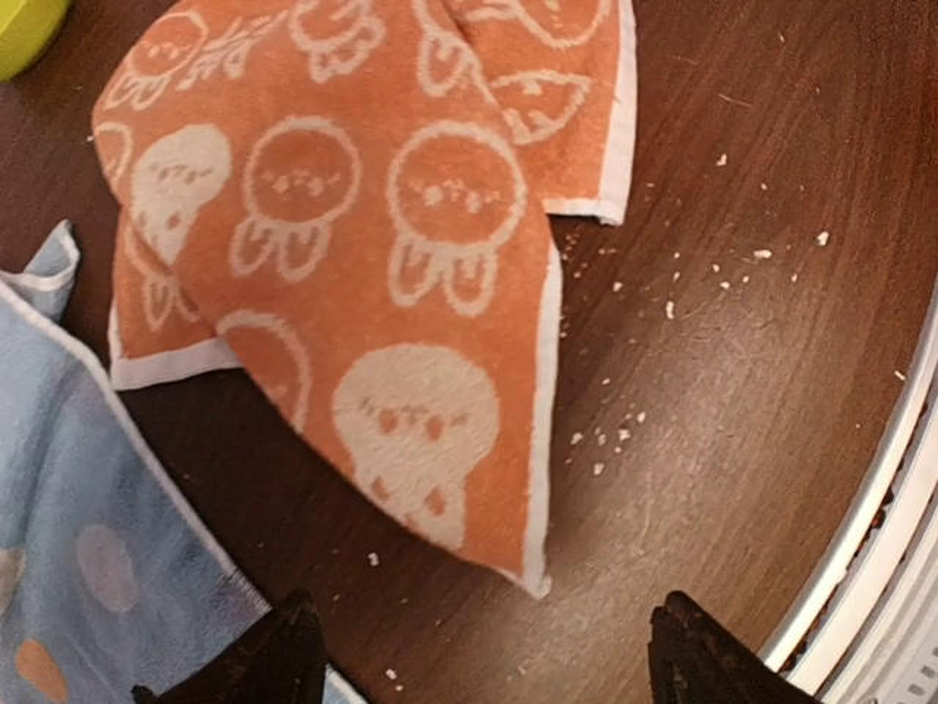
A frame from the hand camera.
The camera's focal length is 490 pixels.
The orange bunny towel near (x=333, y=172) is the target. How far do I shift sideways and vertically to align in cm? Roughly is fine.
Left: 6cm, then up: 8cm.

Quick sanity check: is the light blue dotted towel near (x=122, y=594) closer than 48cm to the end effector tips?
Yes.

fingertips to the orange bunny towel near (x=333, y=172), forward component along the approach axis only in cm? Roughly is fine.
11cm.

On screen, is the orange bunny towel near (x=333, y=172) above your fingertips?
Yes.

